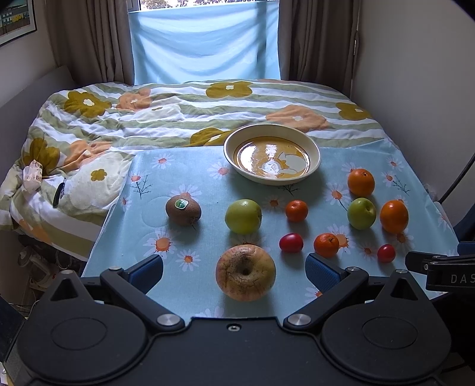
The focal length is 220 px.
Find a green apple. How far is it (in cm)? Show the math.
Pixel: (243, 216)
Edge pixels: (225, 213), (261, 220)
Apparent size = sqrt((261 - 225)^2 + (220 - 213)^2) = 37 px
Physical size: about 5.3 cm
Depth = focal length * physical size / apparent size = 220 * 5.3 / 37 = 31.5 cm
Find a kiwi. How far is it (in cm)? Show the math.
Pixel: (184, 211)
Edge pixels: (177, 194), (189, 225)
Apparent size = sqrt((189 - 177)^2 + (225 - 194)^2) = 33 px
Physical size: about 5.4 cm
Depth = focal length * physical size / apparent size = 220 * 5.4 / 33 = 36.0 cm
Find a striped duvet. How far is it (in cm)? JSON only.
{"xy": [177, 113], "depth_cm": 98.8}
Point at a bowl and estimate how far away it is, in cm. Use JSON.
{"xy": [315, 148], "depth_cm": 43.3}
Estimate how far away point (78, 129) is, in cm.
89.0
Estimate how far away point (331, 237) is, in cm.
29.8
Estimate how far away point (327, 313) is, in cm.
6.4
